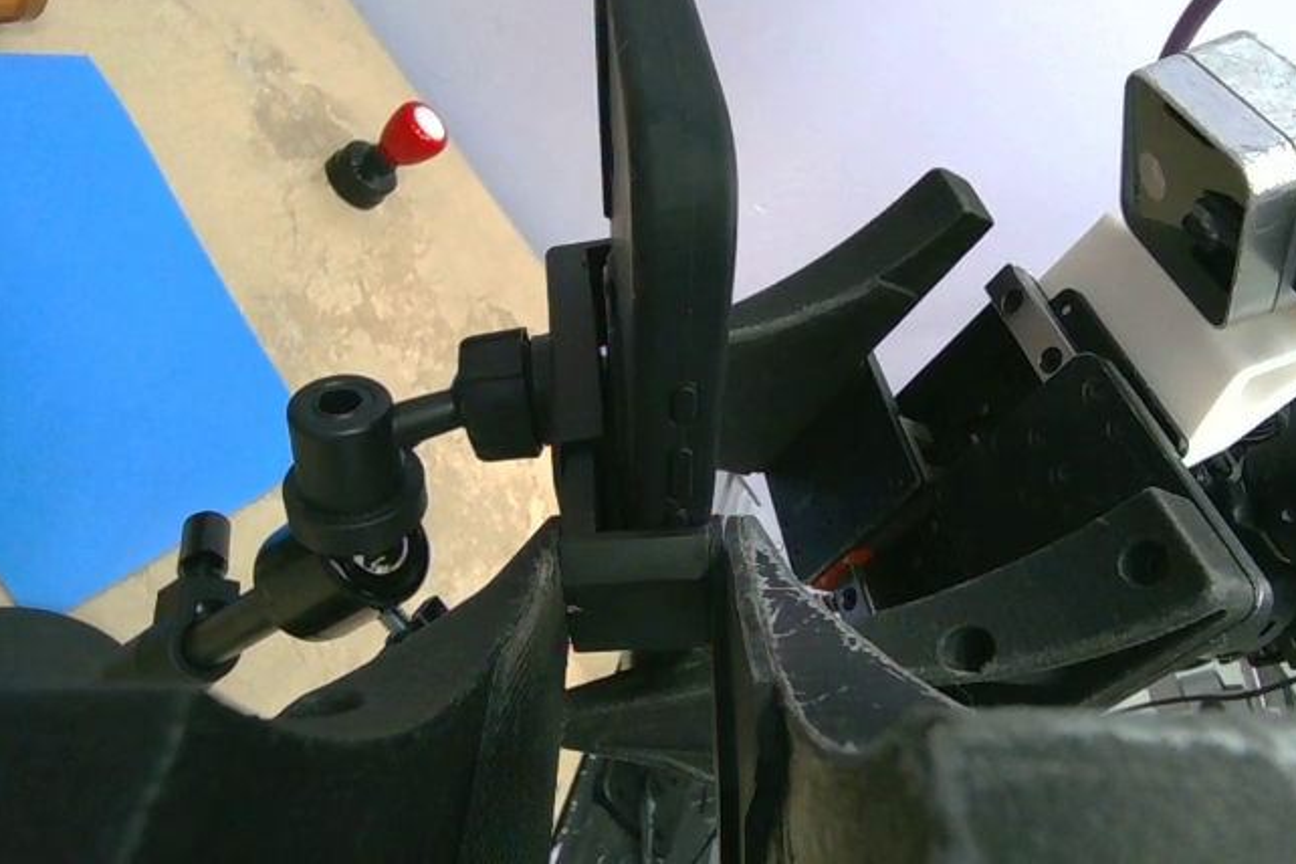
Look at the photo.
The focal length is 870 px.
Query: Moving the ball joint which way, right or left, would make it more off-centre in the picture?
A: left B: right
Result: A
Query: Stitching this image onto the right end of a panorama, would the ball joint sit nearer the stitch line than the far edge?
A: no B: yes
Result: B
Query: After exchanging the positions of the ball joint and the phone, would the camera see the phone as the more distant of the two?
A: no B: yes
Result: B
Query: For an observer way out past the phone and the ball joint, facing the camera, which would be the background object, the ball joint or the phone?
A: the phone B: the ball joint
Result: A
